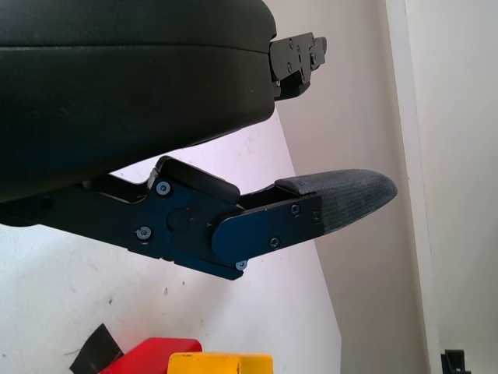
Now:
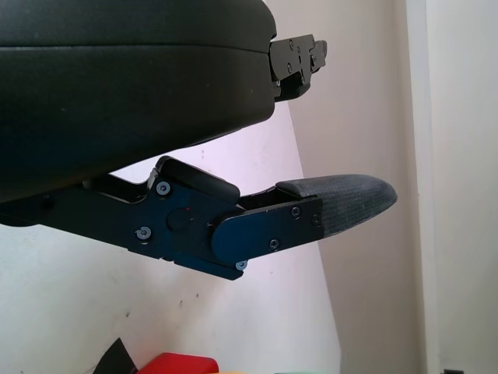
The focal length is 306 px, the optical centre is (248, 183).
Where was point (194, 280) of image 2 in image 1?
[180, 268]
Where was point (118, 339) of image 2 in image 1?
[102, 324]
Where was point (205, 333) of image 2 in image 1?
[194, 319]
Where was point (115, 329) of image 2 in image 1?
[98, 315]
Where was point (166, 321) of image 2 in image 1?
[152, 308]
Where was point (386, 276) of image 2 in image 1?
[381, 261]
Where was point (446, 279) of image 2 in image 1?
[441, 260]
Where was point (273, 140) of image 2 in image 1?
[259, 131]
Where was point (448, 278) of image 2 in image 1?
[443, 259]
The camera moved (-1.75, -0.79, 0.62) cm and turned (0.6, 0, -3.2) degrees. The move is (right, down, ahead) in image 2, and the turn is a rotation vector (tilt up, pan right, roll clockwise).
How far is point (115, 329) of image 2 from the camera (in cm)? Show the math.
Match in image 1: (98, 315)
Lens distortion: small
Corrected for the turn = (98, 315) rotated by (-0.6, 0, 3.2) degrees = (90, 310)
Shift in x = 90 - 115 = -25 px
Pixels from centre = 90 - 248 = -158 px
Depth = (focal length * move right - pixels from centre * move ahead) / shift = (306 * (-1.75) - (-158) * 0.62) / (-25) = (-535.5 - (-97.96)) / (-25) = -437.54 / (-25) = 17.5 cm
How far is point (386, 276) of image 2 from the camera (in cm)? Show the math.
Match in image 1: (381, 261)
Lens distortion: small
Corrected for the turn = (381, 261) rotated by (-0.6, 0, 3.2) degrees = (377, 272)
Shift in x = 377 - 386 = -9 px, too small to triangulate
Estimated depth ≈ 67.6 cm
